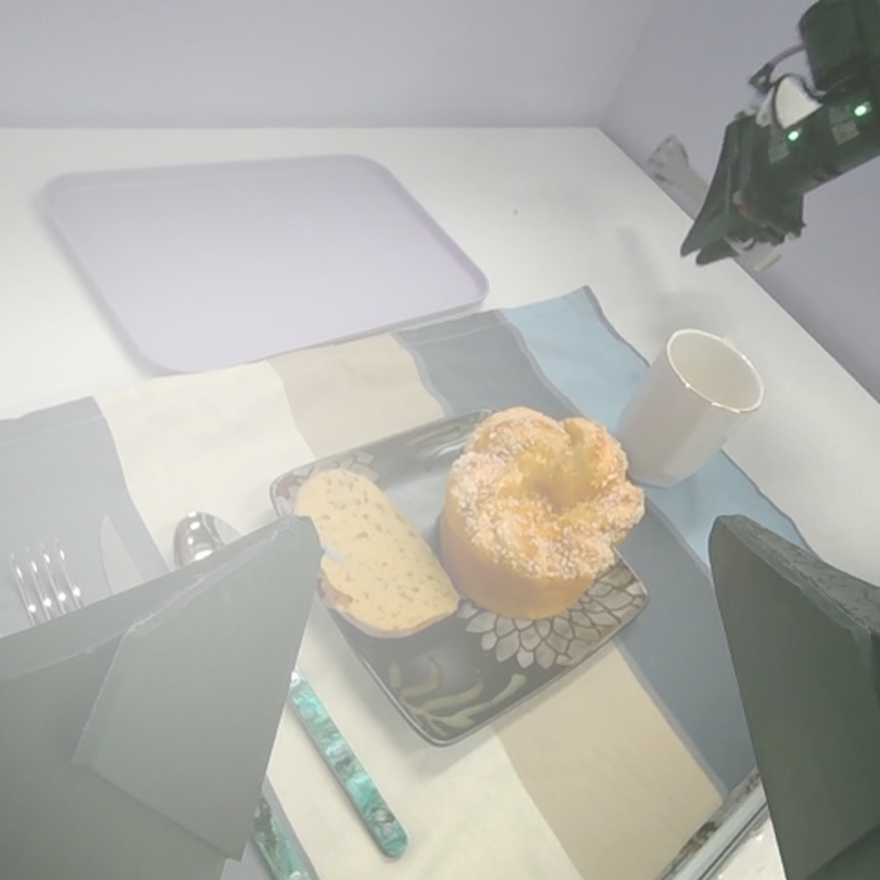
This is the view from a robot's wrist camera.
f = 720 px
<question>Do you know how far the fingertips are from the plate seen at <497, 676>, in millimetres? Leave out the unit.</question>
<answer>294</answer>
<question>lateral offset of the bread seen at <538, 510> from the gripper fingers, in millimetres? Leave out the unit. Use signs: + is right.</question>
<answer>+6</answer>
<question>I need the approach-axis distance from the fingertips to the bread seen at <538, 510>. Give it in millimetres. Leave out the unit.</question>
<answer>162</answer>
